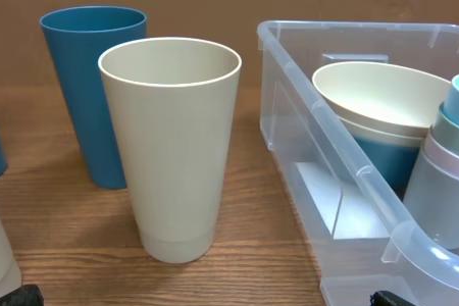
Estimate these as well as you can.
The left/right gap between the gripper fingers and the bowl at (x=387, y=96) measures 0.23 meters to the right.
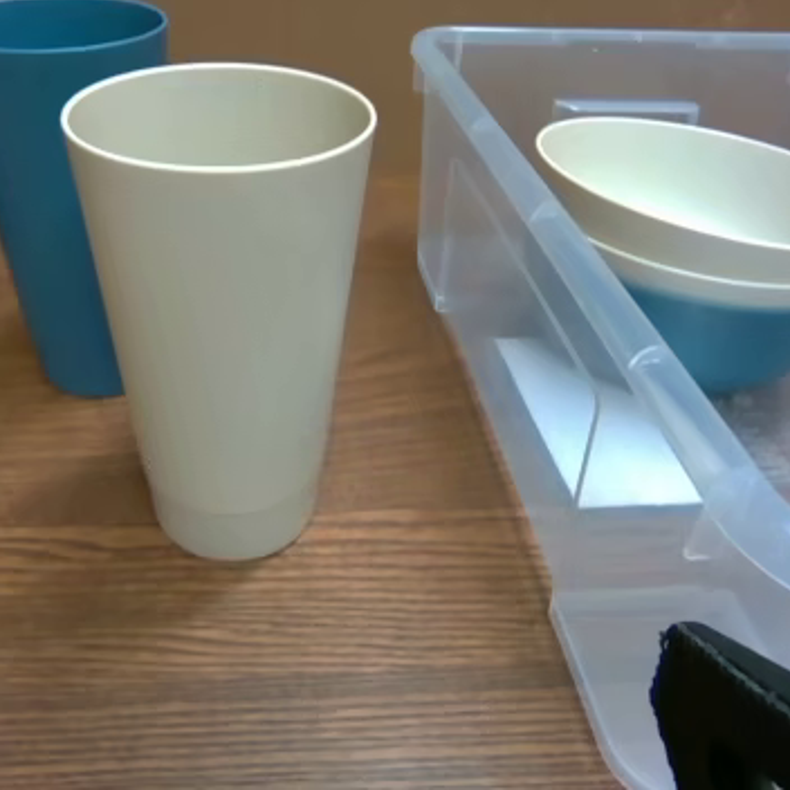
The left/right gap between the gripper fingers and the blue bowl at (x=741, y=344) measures 0.19 meters to the right.
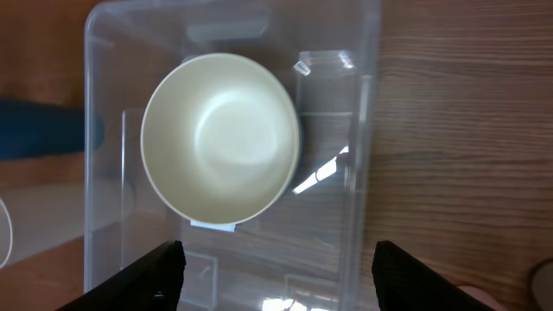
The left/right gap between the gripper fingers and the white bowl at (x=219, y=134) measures 0.07 meters to the left.
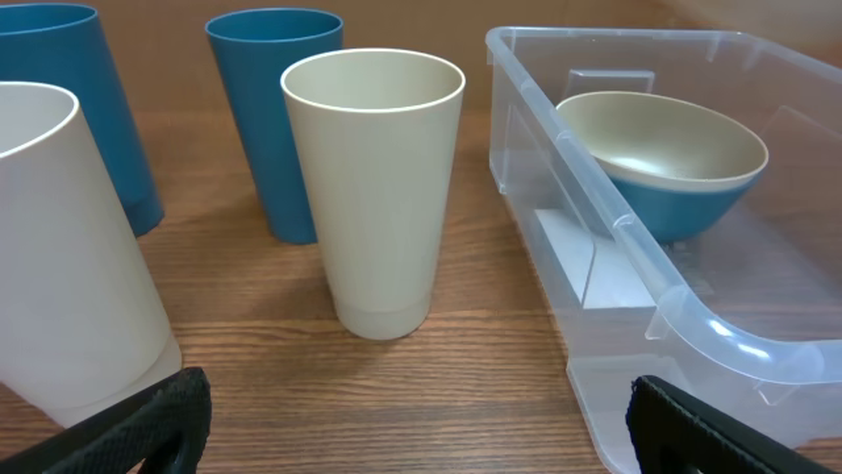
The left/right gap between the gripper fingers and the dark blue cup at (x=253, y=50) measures 0.10 meters to the left.
